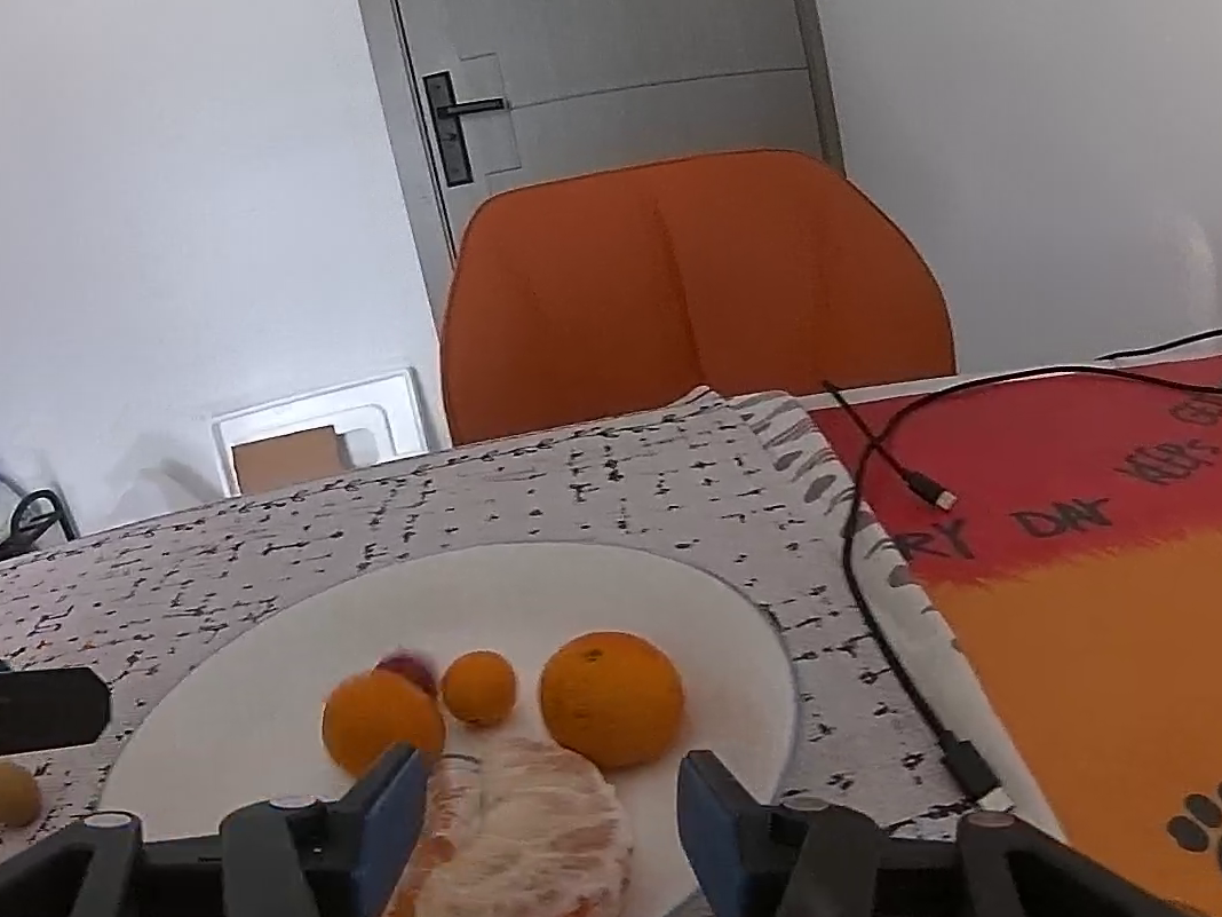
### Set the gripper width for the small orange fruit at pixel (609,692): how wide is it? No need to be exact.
41 mm

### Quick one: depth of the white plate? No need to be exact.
275 mm

